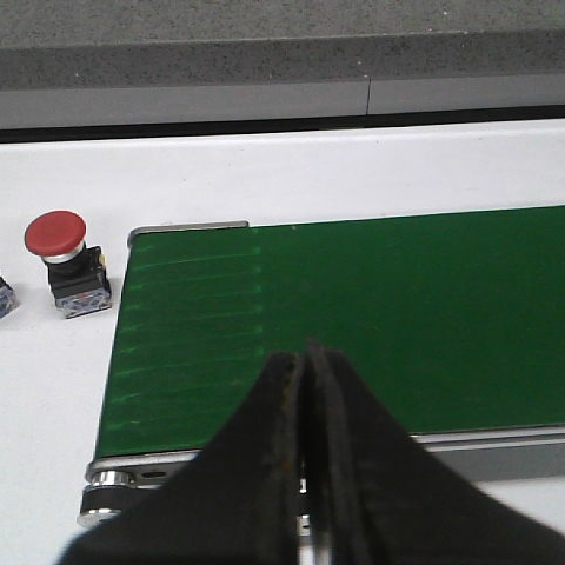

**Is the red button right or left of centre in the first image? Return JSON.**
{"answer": "left"}

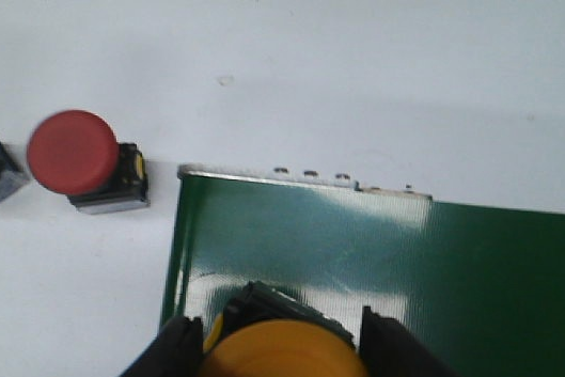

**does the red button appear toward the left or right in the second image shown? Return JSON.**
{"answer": "left"}

